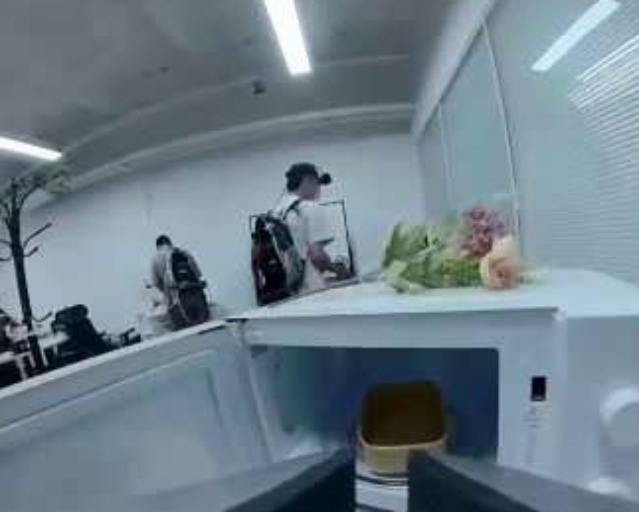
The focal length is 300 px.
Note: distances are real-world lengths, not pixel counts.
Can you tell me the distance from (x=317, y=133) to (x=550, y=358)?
15.764 feet

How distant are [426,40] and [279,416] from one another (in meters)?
3.708

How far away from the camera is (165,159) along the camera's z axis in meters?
4.852

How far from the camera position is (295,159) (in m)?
4.616

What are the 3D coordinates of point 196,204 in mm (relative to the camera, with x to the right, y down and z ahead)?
(-1963, -848, 4845)

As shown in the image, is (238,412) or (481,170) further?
(481,170)

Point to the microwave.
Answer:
(616, 346)

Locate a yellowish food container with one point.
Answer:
(400, 420)

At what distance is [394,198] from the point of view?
171.73 inches

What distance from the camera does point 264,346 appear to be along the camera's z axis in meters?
0.412

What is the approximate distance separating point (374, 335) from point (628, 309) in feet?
0.768

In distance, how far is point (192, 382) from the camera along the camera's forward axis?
1.086 feet

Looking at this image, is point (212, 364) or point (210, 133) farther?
point (210, 133)

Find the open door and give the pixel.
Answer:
(101, 427)

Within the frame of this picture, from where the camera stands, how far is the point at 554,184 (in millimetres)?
1228

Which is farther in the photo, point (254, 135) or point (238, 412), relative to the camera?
point (254, 135)

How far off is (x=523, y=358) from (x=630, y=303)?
4.27 inches

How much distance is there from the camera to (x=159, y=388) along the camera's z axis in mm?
299

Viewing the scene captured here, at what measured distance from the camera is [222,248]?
4.752 metres

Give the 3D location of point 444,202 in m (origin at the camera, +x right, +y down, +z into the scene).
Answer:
(1.387, -0.644, 3.230)
